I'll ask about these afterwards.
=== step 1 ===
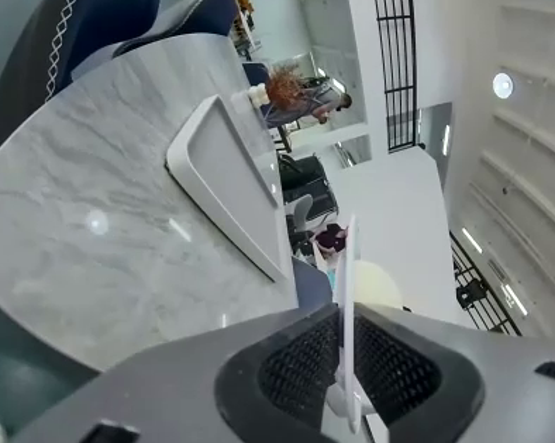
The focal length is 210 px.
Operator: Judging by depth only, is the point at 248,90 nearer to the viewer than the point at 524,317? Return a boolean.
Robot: True
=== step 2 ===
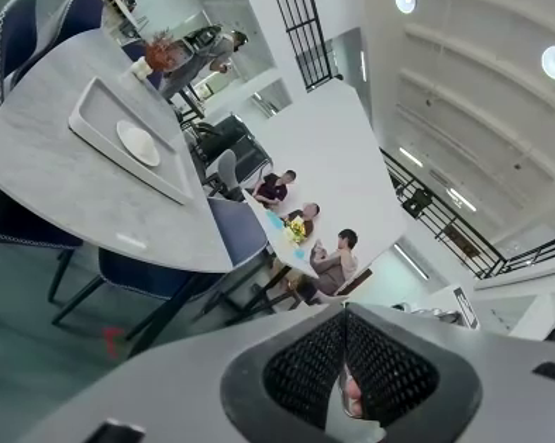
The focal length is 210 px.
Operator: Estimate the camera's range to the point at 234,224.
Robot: 0.98 m
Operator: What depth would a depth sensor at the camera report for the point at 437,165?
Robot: 5.34 m
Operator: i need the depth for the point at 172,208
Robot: 0.57 m
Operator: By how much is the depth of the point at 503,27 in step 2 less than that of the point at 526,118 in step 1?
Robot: 0.80 m
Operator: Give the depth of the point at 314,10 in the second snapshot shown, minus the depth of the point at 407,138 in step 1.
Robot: -1.12 m
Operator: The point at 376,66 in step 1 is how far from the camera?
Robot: 3.17 m
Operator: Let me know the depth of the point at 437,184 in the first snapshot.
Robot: 3.22 m
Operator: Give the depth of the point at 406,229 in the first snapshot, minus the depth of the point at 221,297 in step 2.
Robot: 1.43 m
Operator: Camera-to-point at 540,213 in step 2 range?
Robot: 2.39 m
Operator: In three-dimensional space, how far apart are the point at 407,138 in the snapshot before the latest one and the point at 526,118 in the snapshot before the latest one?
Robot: 2.94 m
